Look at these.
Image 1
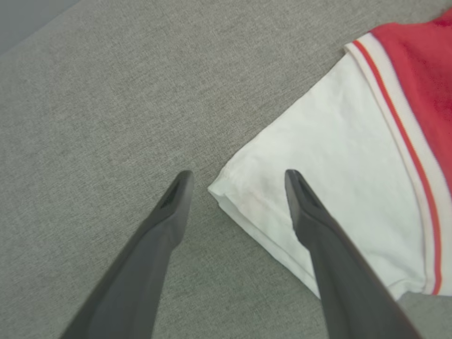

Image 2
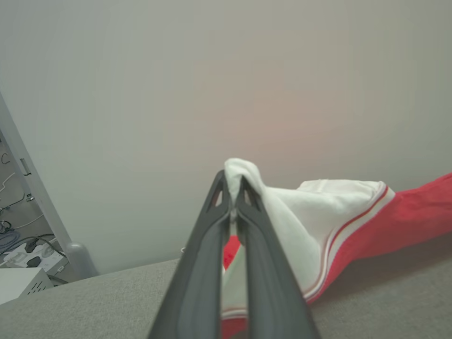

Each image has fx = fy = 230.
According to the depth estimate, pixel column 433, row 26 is 43.7 centimeters from the camera.
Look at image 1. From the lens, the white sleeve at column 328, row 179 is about 13.8 centimeters away.
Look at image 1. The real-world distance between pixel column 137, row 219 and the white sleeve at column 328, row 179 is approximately 12.3 centimeters.
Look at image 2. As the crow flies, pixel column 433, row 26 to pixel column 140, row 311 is 70.0 centimeters.
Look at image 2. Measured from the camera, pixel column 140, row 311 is 23.3 centimeters away.
